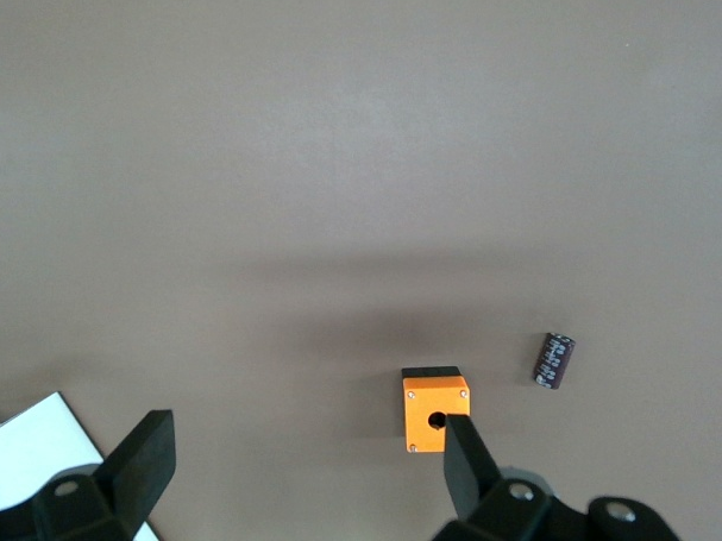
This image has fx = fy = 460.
How far is the orange box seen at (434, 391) beyond where the jaws currently end, along the gripper axis? Answer in a sentence.
Answer: That'd be 34.2 centimeters.
lateral offset of the orange box from the gripper fingers? Tell me briefly.
Answer: Approximately 11.6 centimeters right.
